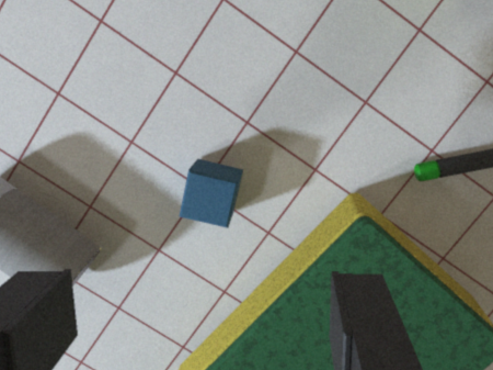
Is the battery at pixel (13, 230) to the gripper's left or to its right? left
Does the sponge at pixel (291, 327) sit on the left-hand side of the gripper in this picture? no
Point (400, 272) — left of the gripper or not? no
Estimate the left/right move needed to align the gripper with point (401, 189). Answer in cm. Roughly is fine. right: 7 cm
